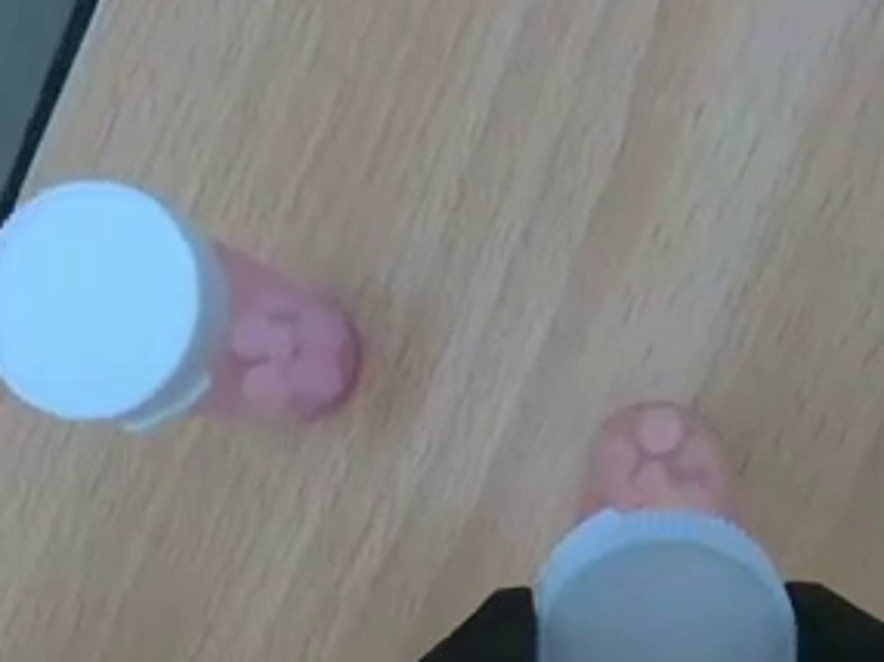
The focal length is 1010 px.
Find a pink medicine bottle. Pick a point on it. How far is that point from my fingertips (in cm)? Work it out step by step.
Where the fingertips would meet: pixel (653, 637), depth ≈ 11.0 cm
Pink medicine bottle: pixel (663, 623), depth ≈ 9.7 cm
Forward = object depth - fingertip depth = 9.7 - 11.0 = -1.3 cm
Right of the fingertips ≈ 0.0 cm
Down from the fingertips ≈ -0.3 cm
Total distance = √(forward² + right² + down²) = √((-1.3)² + 0.0² + (-0.3)²) = 1.3 cm
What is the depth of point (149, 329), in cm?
10.6
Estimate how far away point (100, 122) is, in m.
0.171
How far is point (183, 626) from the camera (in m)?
0.171
